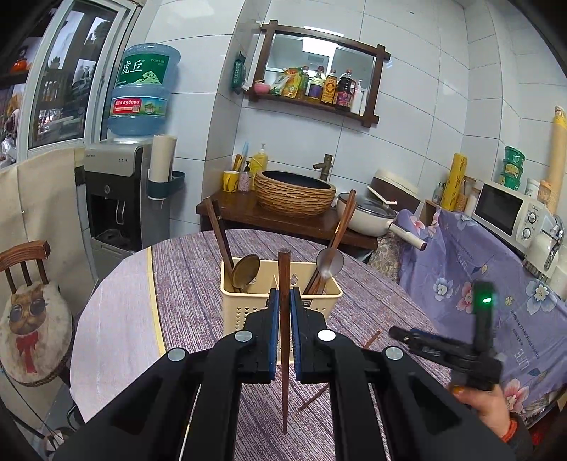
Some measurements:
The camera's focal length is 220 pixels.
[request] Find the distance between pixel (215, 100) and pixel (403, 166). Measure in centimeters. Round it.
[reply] 111
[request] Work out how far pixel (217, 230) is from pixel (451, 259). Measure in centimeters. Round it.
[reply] 114
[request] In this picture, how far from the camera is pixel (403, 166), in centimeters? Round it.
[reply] 115
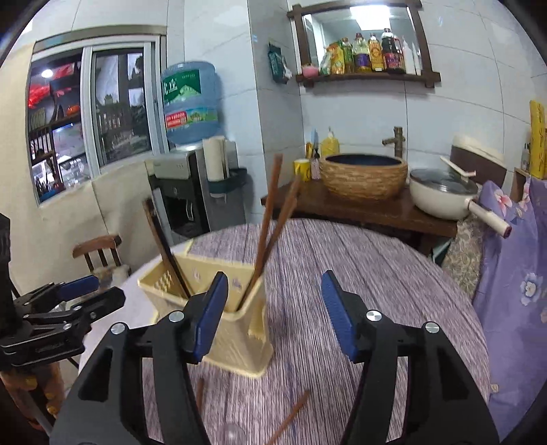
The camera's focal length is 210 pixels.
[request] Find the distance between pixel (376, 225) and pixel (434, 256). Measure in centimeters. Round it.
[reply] 26
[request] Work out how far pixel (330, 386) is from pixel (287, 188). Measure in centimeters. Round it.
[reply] 86
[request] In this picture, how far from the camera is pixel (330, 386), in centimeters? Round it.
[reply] 20
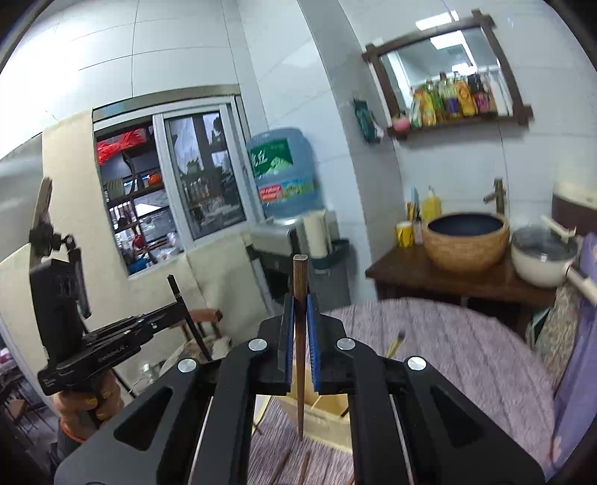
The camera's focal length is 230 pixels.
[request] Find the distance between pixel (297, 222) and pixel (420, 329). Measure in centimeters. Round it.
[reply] 61
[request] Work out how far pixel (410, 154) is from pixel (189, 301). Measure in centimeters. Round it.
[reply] 130
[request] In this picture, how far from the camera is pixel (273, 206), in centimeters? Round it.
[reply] 97
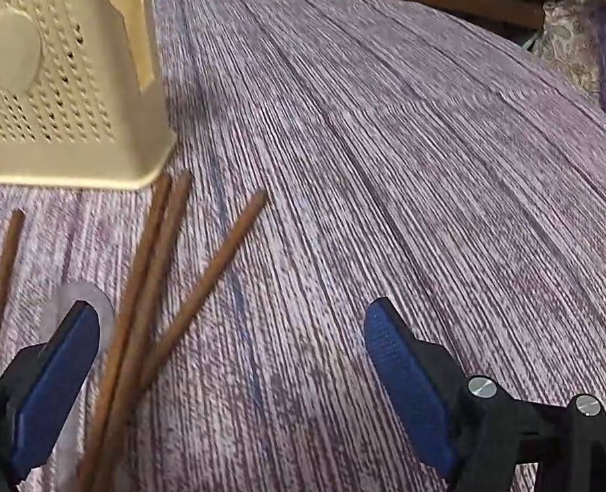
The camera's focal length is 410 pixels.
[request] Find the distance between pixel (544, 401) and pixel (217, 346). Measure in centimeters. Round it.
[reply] 14
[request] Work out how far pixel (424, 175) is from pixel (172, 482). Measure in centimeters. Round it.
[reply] 20
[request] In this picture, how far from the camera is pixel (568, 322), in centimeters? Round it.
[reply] 16
